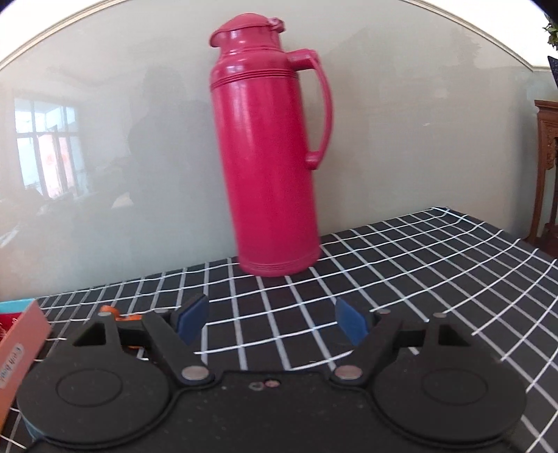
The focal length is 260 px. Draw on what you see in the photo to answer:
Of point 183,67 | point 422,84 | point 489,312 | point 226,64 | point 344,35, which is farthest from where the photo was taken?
point 422,84

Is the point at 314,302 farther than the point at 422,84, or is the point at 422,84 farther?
the point at 422,84

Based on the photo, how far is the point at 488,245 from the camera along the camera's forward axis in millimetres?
332

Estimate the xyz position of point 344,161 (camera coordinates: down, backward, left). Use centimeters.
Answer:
(-14.3, -46.3, -13.4)

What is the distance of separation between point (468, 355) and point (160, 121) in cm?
46.2

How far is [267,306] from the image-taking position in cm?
30.7

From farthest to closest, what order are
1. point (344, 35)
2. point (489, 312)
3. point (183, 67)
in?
point (344, 35)
point (183, 67)
point (489, 312)

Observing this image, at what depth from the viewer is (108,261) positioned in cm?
42.6

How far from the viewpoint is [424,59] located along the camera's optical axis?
420 mm

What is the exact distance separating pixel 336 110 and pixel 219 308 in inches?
15.31

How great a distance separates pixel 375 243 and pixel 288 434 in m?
0.417

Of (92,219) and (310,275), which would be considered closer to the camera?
(310,275)

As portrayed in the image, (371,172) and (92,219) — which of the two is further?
(371,172)

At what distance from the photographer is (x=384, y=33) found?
1.265ft

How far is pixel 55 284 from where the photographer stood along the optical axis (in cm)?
40.9

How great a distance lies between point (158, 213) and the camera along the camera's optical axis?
0.422 m

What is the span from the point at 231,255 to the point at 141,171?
0.728 feet

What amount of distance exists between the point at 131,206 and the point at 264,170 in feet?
0.829

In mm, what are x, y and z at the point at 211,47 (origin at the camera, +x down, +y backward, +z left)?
(-323, -346, 105)

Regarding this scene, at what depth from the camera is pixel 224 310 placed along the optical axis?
30.9cm

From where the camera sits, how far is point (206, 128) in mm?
395

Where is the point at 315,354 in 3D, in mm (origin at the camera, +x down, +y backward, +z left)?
(110, -224, -40)

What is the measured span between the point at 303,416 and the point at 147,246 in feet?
1.504
